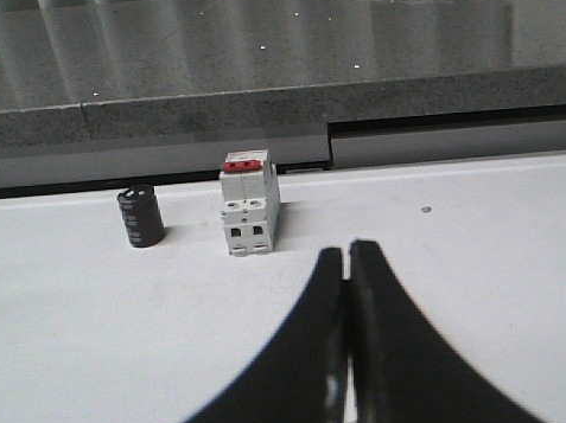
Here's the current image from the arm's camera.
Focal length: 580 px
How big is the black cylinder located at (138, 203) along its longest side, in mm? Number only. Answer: 52
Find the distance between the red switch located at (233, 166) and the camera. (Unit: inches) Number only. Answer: 18.4
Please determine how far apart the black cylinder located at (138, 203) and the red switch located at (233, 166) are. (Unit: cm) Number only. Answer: 8.8
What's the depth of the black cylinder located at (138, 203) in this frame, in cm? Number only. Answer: 48.4
